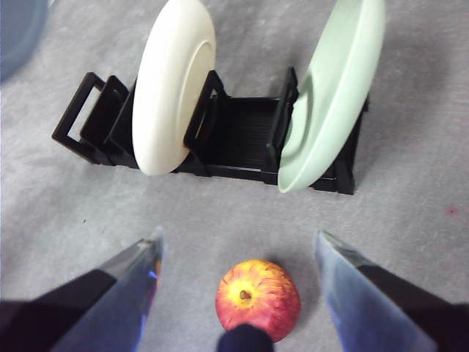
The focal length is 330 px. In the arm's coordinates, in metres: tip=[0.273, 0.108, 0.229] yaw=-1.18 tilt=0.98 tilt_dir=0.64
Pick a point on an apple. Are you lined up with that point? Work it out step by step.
Apple: at (256, 299)
Going straight down, the gripper lands at: (317, 322)
Offset right in the picture ~ -0.038 m
Offset up in the picture ~ 0.009 m
Picture right, in the arm's axes = (cos(yaw), sin(yaw)) = (cos(-1.18), sin(-1.18)) = (0.381, -0.925)
Picture up, in the arm's axes = (-sin(yaw), cos(yaw)) = (0.925, 0.381)
Move = offset right * picture right + offset up * picture up = -0.038 * (0.381, -0.925) + 0.009 * (0.925, 0.381) = (-0.006, 0.039) m
Goal = tip + move = (0.273, 0.108) + (-0.006, 0.039) = (0.267, 0.147) m
Length of the move = sqrt((-0.006)**2 + 0.039**2) = 0.039 m
Lined up (within 0.02 m)? 0.039 >= 0.02, so no
